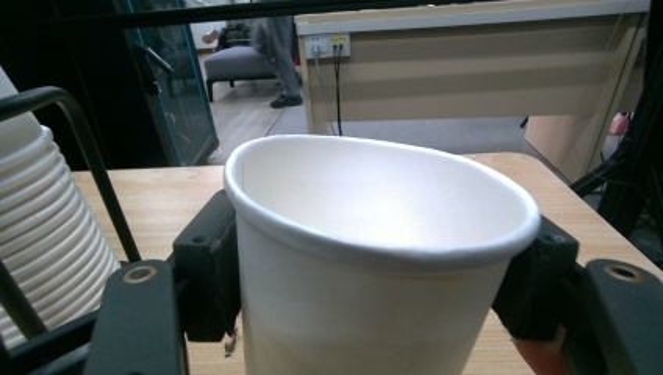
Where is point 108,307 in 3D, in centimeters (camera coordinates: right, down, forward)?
(-3.7, 2.0, 5.6)

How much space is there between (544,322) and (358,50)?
1.317m

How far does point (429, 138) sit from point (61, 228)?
6.660ft

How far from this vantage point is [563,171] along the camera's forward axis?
5.168 ft

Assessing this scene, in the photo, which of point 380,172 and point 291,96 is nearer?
point 380,172

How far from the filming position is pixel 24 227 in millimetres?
126

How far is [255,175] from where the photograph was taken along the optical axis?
0.285ft

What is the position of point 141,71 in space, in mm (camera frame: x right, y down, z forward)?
(-709, -441, 1268)

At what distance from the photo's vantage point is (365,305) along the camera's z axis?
0.177 feet

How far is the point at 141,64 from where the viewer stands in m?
1.271

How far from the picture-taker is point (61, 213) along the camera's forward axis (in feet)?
0.457

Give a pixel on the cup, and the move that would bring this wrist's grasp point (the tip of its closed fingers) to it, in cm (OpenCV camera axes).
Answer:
(374,258), offset (-0.3, 0.2, -6.3)

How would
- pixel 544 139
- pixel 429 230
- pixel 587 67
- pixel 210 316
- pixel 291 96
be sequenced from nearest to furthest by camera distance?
pixel 210 316 < pixel 429 230 < pixel 587 67 < pixel 544 139 < pixel 291 96

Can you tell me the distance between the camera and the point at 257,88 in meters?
3.487

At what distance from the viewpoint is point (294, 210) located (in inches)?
3.94

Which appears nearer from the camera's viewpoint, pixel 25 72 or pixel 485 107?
pixel 25 72

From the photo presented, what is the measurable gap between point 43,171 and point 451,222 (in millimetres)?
154

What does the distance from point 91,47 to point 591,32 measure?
1.695m
